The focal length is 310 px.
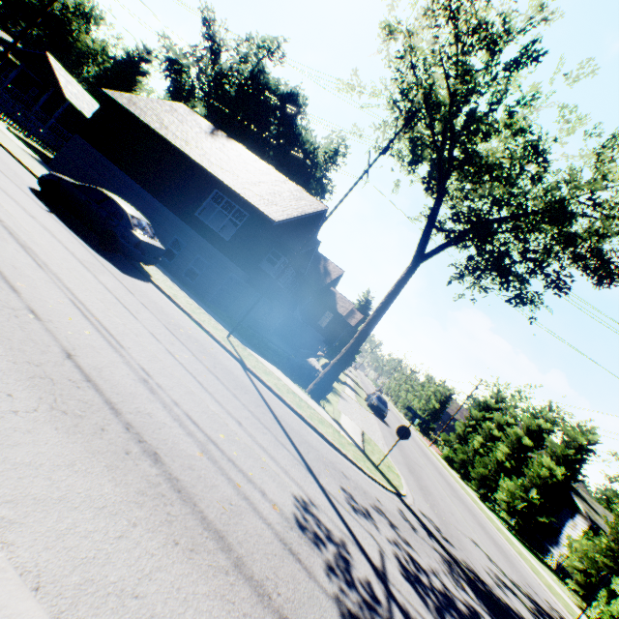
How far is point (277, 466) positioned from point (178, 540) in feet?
10.0

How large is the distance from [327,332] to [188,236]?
71.1 ft

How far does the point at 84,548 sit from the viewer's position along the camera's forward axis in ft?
8.20

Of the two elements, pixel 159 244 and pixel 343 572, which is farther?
pixel 159 244

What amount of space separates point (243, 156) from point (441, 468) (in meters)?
32.8

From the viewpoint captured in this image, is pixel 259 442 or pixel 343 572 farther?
pixel 259 442

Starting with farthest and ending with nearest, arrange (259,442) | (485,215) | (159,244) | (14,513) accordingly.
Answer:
(485,215) > (159,244) > (259,442) > (14,513)

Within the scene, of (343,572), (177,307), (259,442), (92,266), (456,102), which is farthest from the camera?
(456,102)

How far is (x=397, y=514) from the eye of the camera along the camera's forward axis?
8.71 meters

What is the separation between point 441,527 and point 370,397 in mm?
18851

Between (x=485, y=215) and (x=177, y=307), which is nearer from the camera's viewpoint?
(x=177, y=307)

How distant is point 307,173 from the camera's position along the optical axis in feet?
133

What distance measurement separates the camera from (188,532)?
3320 mm

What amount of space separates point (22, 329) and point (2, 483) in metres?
2.53

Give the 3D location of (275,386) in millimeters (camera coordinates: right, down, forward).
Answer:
(-1211, 2711, 10914)

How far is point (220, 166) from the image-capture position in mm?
20391

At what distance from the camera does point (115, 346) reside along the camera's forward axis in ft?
18.4

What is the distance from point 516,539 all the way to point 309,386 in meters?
23.0

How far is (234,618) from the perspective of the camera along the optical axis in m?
2.88

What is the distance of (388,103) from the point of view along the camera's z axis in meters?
15.6

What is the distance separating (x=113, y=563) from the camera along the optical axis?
2.56 metres

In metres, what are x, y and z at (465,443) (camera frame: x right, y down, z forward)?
(20.60, 17.66, 40.81)

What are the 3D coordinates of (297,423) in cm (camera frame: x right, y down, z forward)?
(-37, 348, 948)
